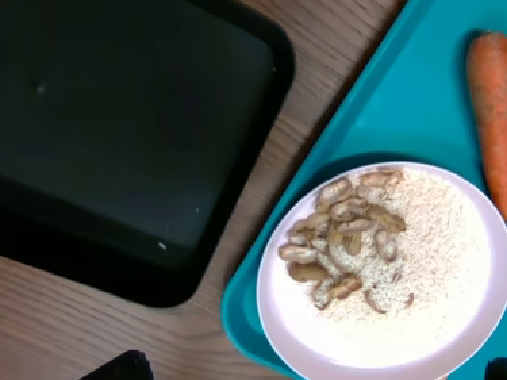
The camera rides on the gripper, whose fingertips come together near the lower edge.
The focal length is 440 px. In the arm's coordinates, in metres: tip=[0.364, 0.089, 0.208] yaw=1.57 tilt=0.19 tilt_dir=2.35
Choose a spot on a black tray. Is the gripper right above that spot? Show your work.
Black tray: at (88, 88)
Where the gripper would land: (275, 167)
Offset right in the image ≈ -0.112 m
Offset up in the image ≈ 0.051 m
Image right, in the arm's axes = (cos(yaw), sin(yaw)) = (cos(1.57), sin(1.57)) = (0.001, 1.000)
Image up, in the arm's axes = (-sin(yaw), cos(yaw)) = (-1.000, 0.001)
Move = offset right × image right + offset up × image up = -0.112 × (0.001, 1.000) + 0.051 × (-1.000, 0.001) = (-0.051, -0.112) m
Target = tip + move = (0.364, 0.089) + (-0.051, -0.112) = (0.313, -0.023) m
Length of the move = √((-0.051)² + (-0.112)²) = 0.123 m
Lined up (within 0.02 m)? 0.123 ≥ 0.02, so no
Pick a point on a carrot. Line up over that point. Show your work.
Carrot: at (490, 61)
Where the gripper would land: (275, 167)
Offset right in the image ≈ 0.129 m
Offset up in the image ≈ 0.069 m
Image right, in the arm's axes = (cos(yaw), sin(yaw)) = (cos(1.57), sin(1.57)) = (0.001, 1.000)
Image up, in the arm's axes = (-sin(yaw), cos(yaw)) = (-1.000, 0.001)
Move = offset right × image right + offset up × image up = 0.129 × (0.001, 1.000) + 0.069 × (-1.000, 0.001) = (-0.069, 0.129) m
Target = tip + move = (0.364, 0.089) + (-0.069, 0.129) = (0.295, 0.218) m
Length of the move = √((-0.069)² + 0.129²) = 0.146 m
Lined up before the move (within 0.02 m)? 0.146 ≥ 0.02, so no
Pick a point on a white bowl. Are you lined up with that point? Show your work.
White bowl: at (346, 379)
Where the gripper would land: (275, 167)
Offset right in the image ≈ 0.051 m
Offset up in the image ≈ -0.164 m
Image right, in the arm's axes = (cos(yaw), sin(yaw)) = (cos(1.57), sin(1.57)) = (0.001, 1.000)
Image up, in the arm's axes = (-sin(yaw), cos(yaw)) = (-1.000, 0.001)
Move = offset right × image right + offset up × image up = 0.051 × (0.001, 1.000) + (-0.164) × (-1.000, 0.001) = (0.164, 0.051) m
Target = tip + move = (0.364, 0.089) + (0.164, 0.051) = (0.528, 0.140) m
Length of the move = √(0.164² + 0.051²) = 0.172 m
Lined up (within 0.02 m)? 0.172 ≥ 0.02, so no
